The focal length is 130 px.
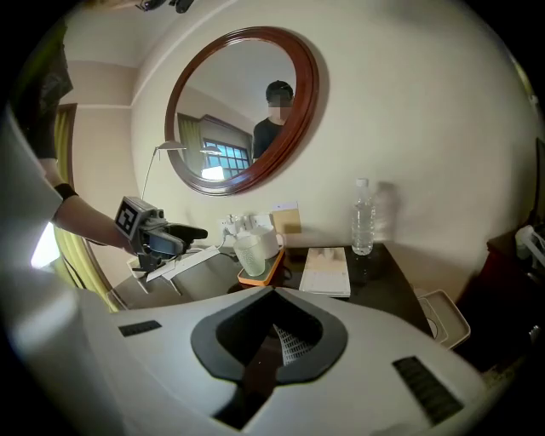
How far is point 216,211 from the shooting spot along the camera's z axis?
0.571 m

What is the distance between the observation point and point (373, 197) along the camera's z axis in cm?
33.7

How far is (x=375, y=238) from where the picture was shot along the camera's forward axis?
1.212 ft

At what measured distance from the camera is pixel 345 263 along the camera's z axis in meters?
0.306

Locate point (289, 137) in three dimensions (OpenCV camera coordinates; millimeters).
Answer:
(43, -250, 341)

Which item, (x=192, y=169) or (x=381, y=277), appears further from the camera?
(x=192, y=169)

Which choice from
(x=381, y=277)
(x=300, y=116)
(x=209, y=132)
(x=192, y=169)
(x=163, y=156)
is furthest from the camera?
(x=163, y=156)

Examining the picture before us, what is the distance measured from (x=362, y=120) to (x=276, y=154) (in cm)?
28.3

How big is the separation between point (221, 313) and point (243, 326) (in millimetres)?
19

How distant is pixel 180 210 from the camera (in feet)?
2.223

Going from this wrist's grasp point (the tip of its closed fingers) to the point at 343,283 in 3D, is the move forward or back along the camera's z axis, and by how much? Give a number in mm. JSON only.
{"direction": "forward", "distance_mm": 145}

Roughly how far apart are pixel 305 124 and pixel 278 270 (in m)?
0.440

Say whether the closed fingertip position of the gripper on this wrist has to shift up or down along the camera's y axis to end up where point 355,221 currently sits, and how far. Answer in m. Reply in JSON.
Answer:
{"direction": "up", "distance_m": 0.052}

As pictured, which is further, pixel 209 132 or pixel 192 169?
pixel 192 169

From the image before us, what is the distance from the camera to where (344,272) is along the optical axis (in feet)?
0.917

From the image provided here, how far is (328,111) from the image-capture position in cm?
29.6

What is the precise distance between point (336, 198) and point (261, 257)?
0.952 ft

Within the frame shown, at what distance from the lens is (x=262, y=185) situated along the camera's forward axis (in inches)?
17.73

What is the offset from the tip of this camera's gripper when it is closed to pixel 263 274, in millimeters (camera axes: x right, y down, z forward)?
(-24, 96, 235)

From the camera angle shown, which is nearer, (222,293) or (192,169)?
(222,293)

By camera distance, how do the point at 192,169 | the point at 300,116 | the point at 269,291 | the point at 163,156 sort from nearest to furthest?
1. the point at 269,291
2. the point at 300,116
3. the point at 192,169
4. the point at 163,156

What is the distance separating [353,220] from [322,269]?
0.551ft

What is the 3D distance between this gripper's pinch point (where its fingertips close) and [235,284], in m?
0.292

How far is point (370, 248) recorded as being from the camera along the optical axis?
0.325m

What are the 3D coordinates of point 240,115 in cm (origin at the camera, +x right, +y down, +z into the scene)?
(-12.4, -38.5, 37.9)

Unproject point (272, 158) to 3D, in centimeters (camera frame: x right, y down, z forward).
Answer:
(-0.9, -19.8, 38.1)

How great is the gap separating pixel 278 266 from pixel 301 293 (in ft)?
1.010
